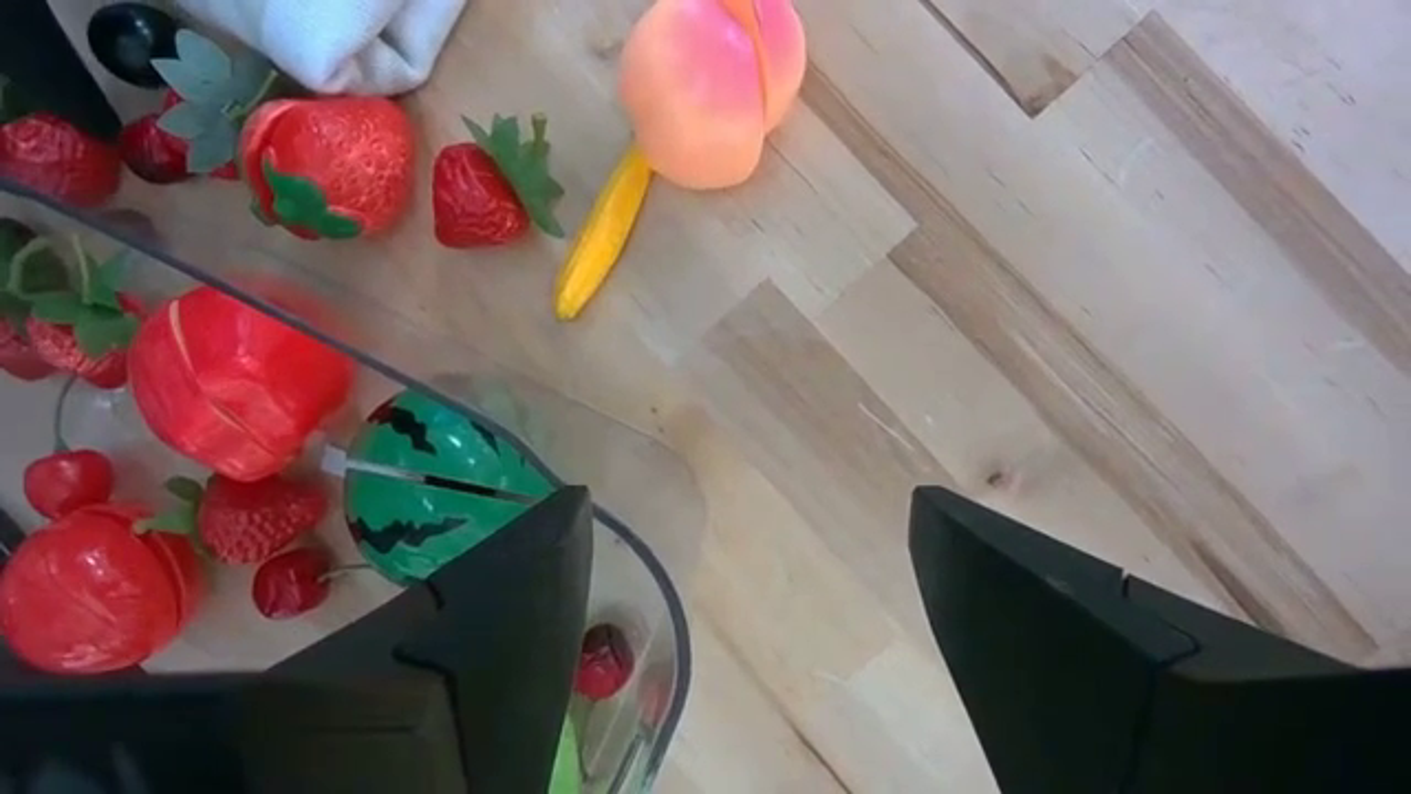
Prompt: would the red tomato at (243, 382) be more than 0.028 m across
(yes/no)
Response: Yes

